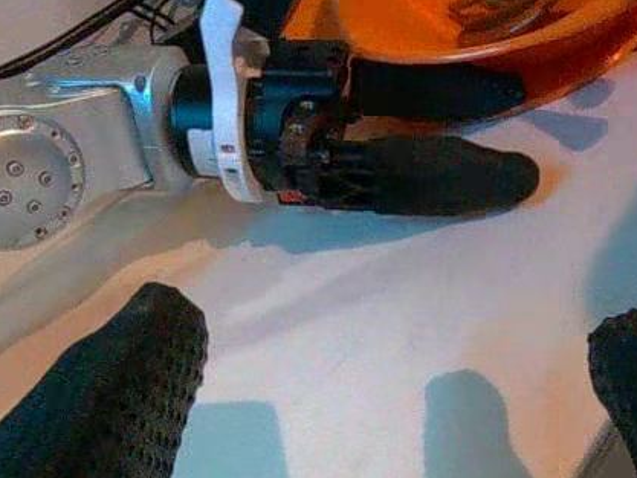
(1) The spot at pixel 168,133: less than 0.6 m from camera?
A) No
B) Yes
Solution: B)
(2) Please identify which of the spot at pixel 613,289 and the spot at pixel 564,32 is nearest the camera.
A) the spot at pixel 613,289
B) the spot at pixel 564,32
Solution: A)
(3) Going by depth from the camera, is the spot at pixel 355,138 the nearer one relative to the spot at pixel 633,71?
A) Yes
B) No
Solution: B)
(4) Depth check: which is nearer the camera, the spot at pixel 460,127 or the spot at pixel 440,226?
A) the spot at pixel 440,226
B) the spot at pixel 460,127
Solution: A)
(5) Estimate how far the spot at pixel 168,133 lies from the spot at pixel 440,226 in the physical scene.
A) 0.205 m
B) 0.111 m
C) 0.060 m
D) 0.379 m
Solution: B)
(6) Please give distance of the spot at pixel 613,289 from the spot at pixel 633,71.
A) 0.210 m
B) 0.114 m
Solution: B)
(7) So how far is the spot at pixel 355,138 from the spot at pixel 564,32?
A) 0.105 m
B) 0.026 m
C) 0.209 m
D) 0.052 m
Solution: A)
